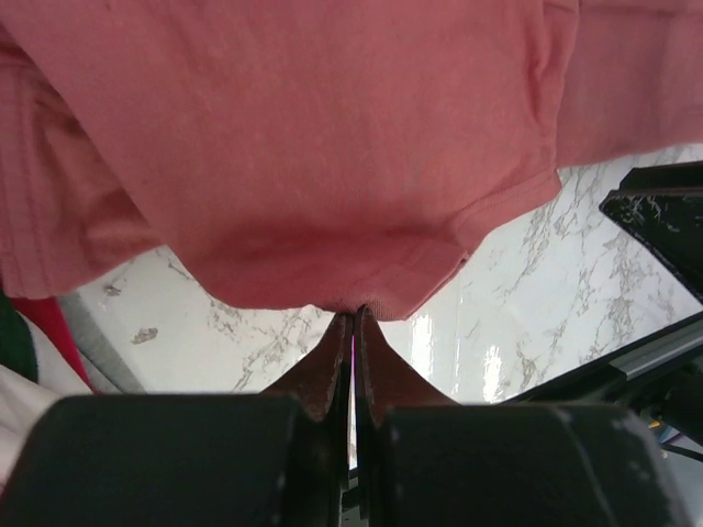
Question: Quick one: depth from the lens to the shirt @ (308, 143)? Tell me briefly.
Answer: That's 169 millimetres.

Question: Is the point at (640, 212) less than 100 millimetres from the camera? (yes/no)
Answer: No.

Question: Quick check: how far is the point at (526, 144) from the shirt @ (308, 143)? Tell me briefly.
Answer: roughly 119 millimetres

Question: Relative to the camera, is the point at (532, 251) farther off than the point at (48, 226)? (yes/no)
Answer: Yes.

